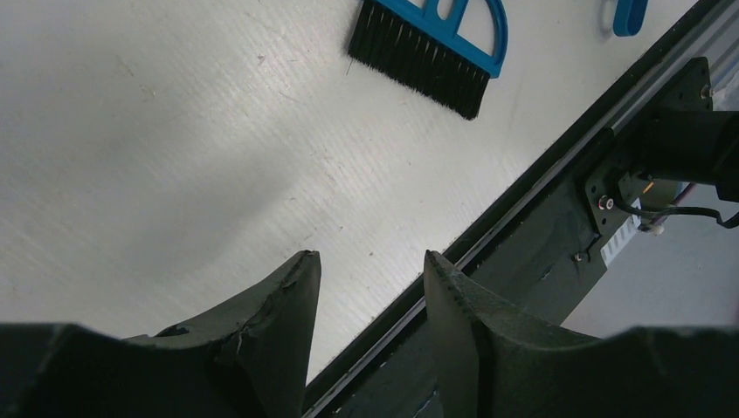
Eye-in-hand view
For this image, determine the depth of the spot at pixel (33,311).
17.3 centimetres
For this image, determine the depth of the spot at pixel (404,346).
28.2 centimetres
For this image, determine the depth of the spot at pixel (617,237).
36.9 centimetres
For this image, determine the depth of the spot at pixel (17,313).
17.1 centimetres
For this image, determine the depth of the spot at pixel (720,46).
35.6 centimetres
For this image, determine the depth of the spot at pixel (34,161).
16.3 centimetres
